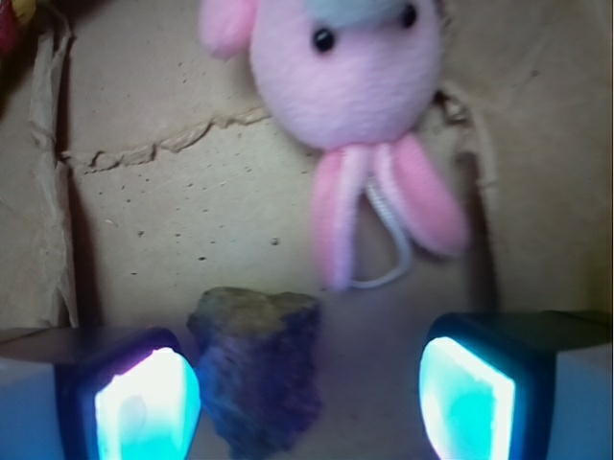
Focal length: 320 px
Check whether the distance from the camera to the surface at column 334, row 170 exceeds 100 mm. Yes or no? No
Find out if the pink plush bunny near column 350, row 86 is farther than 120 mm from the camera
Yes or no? No
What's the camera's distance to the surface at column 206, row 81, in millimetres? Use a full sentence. The camera's distance to the surface at column 206, row 81 comes out to 81 mm.
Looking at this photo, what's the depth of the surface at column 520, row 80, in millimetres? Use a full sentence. From the lens, the surface at column 520, row 80 is about 76 mm away.
